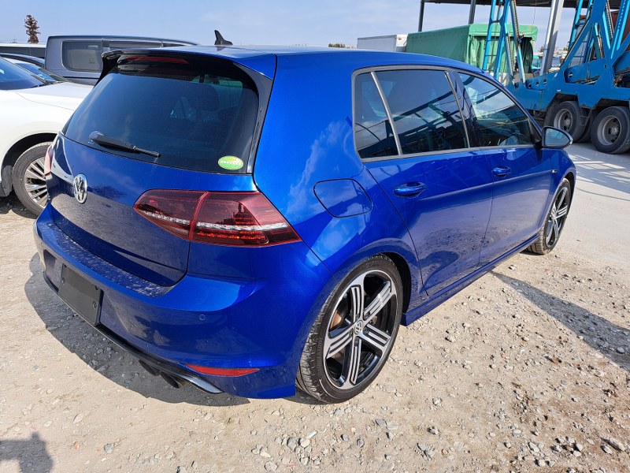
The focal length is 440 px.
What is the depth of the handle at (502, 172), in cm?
259.7
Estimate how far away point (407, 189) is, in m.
1.850
